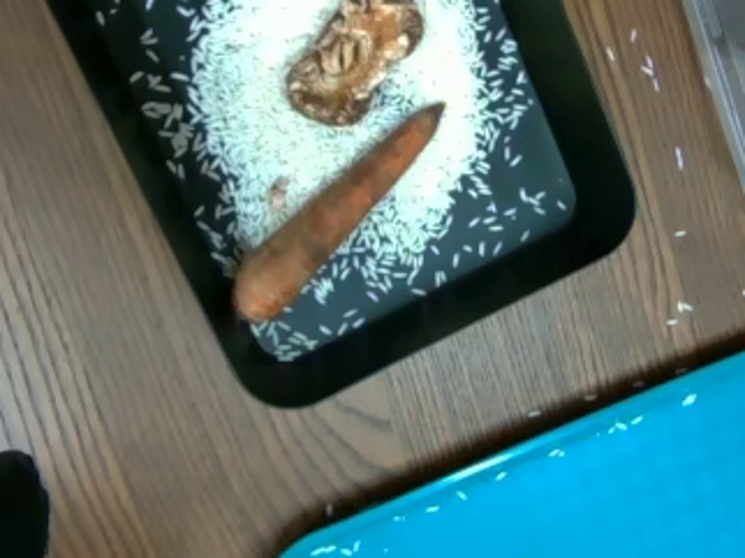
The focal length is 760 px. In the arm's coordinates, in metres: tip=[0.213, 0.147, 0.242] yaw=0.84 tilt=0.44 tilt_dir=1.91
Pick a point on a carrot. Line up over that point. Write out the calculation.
Carrot: pixel (278, 269)
Spot straight below the gripper: (287, 270)
Error right in the picture: about -0.004 m
Error up in the picture: about 0.000 m
Picture right, in the arm's axes = (cos(yaw), sin(yaw)) = (cos(0.84), sin(0.84)) = (0.667, 0.745)
Picture up, in the arm's axes = (-sin(yaw), cos(yaw)) = (-0.745, 0.667)
Move = error right * picture right + error up * picture up = -0.004 * (0.667, 0.745) + 0.000 * (-0.745, 0.667) = (-0.003, -0.003) m
New position = tip + move = (0.213, 0.147) + (-0.003, -0.003) = (0.210, 0.144) m
Length of the move = sqrt((-0.003)^2 + (-0.003)^2) = 0.004 m
Lined up to begin with (within 0.02 m)? 0.004 < 0.02, so yes
